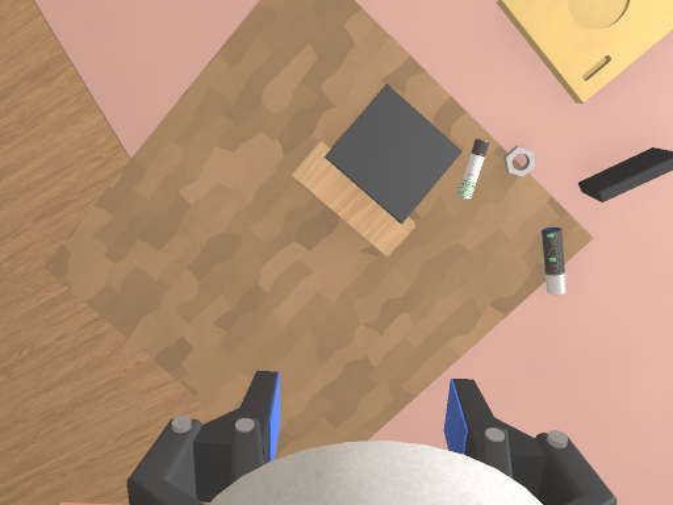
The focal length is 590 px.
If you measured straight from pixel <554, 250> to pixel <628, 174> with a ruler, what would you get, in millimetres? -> 75
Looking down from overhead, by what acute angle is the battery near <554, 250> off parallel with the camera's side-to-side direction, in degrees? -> 80
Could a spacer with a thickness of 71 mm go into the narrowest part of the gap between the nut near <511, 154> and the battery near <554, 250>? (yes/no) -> no
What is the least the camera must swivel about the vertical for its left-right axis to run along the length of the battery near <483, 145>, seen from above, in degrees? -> 75
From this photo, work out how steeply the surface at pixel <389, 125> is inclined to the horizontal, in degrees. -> 18
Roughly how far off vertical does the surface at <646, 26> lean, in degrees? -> 90
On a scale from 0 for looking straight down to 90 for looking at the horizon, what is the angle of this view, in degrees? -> 16
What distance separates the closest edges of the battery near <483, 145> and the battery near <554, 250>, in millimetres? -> 59
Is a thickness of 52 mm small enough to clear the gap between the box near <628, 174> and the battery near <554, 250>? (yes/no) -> no
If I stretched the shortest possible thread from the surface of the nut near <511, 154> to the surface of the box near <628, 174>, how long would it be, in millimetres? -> 37
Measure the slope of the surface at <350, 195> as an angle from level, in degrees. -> 0
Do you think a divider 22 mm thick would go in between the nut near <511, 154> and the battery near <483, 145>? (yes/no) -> no
